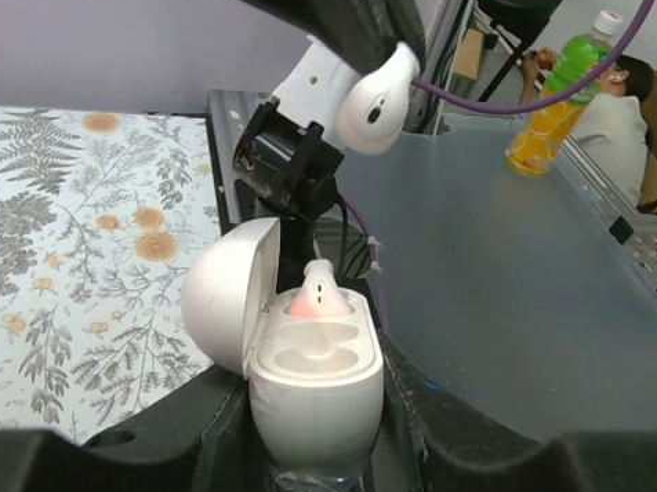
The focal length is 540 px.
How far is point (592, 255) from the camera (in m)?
0.676
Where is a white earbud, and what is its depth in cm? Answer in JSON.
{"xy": [373, 109], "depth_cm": 11.5}
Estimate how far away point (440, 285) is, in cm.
57.7
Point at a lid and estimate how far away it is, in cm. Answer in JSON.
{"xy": [229, 287], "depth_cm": 9.3}
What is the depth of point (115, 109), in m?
0.704
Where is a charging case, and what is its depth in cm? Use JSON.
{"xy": [315, 371], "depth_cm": 9.1}
